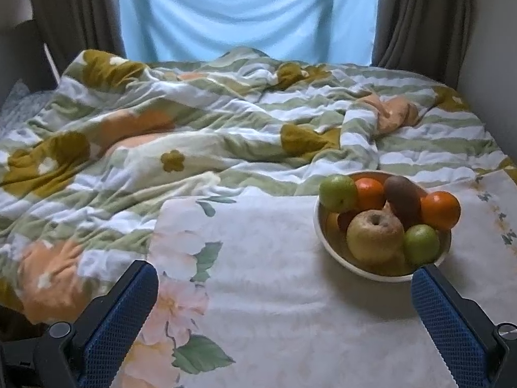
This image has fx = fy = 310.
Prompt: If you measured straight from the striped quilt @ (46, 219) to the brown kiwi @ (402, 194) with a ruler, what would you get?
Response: About 32.6 inches.

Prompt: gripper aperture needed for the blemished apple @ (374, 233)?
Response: About 2.8 inches.

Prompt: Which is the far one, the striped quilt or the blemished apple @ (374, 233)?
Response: The striped quilt.

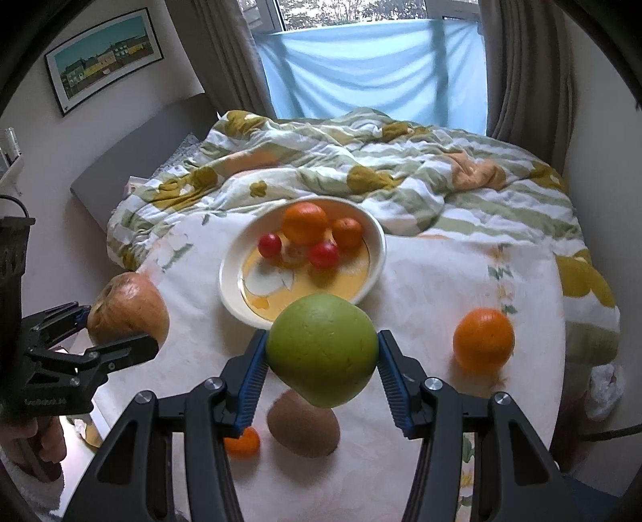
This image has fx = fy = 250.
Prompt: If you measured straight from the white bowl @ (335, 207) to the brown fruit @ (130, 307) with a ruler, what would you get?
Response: About 10.6 inches.

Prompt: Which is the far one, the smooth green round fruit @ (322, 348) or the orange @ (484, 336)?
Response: The orange.

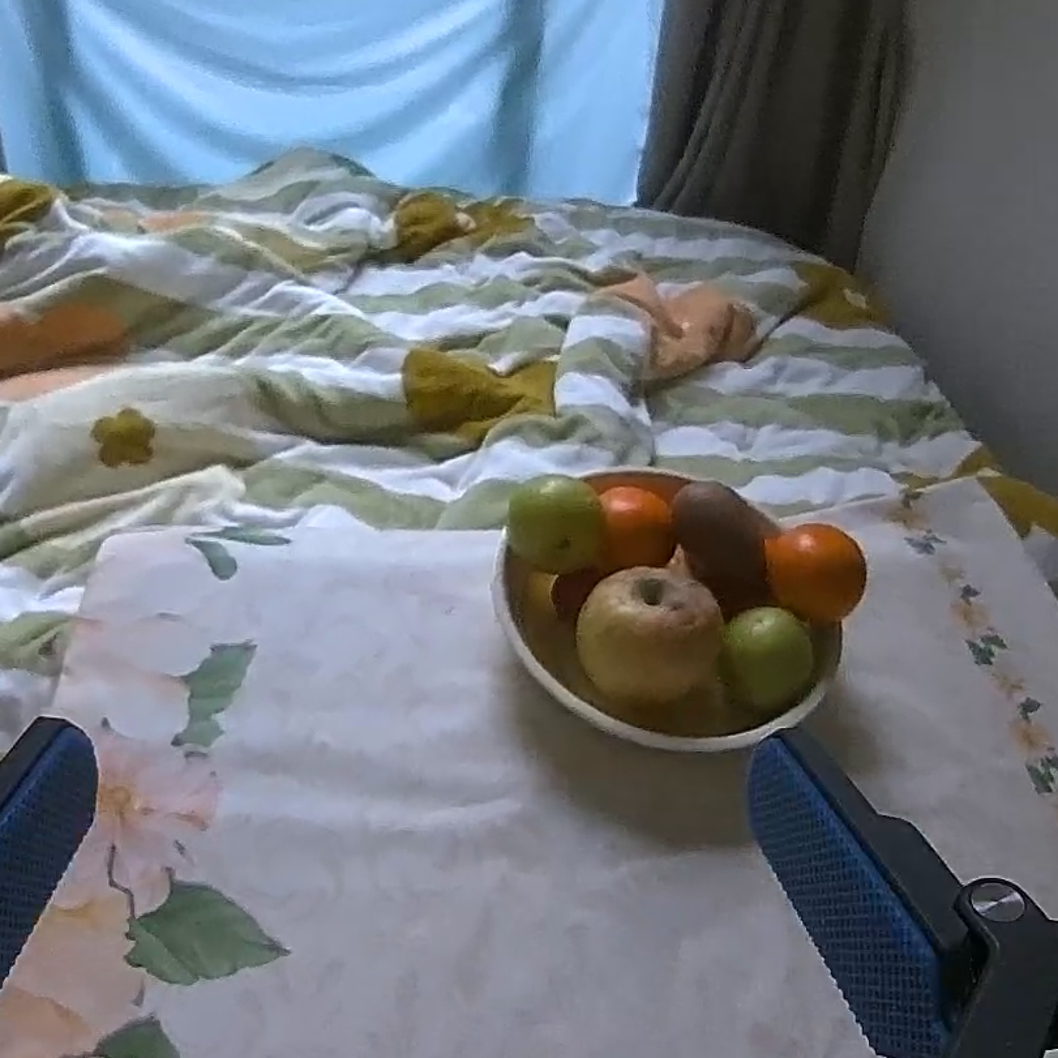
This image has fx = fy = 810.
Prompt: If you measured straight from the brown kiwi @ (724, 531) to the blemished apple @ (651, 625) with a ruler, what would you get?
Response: About 3.3 inches.

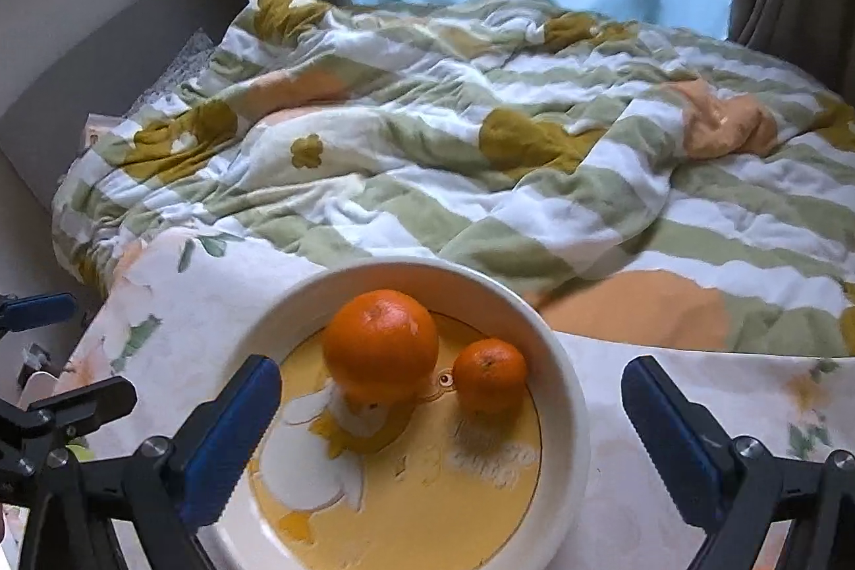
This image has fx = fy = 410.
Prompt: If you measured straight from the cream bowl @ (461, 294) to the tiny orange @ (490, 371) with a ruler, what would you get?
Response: About 2.0 inches.

